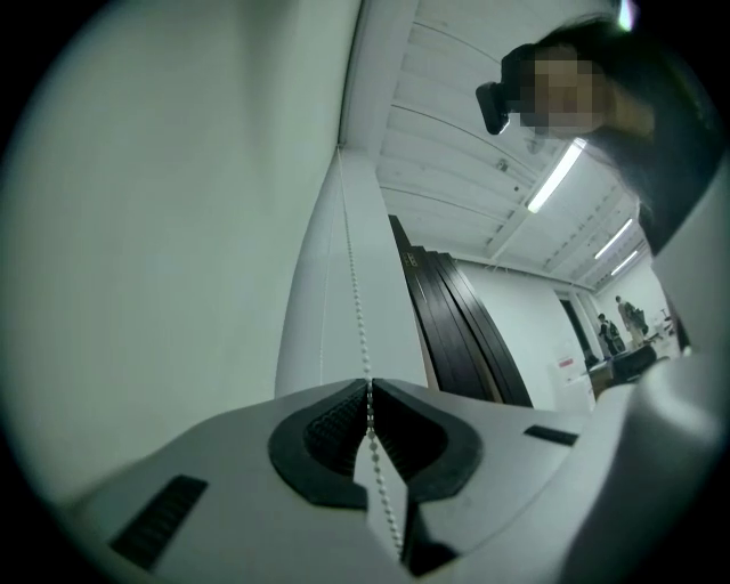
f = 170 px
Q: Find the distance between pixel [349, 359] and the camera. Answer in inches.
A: ~9.9in.
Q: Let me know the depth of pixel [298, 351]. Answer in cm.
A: ~24.3cm.
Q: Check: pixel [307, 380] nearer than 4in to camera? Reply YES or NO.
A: NO.
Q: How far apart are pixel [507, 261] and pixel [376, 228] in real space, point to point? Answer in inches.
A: ~115.3in.
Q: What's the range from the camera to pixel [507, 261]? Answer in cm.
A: ~230.6cm.
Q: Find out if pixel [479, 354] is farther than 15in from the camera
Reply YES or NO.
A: YES.
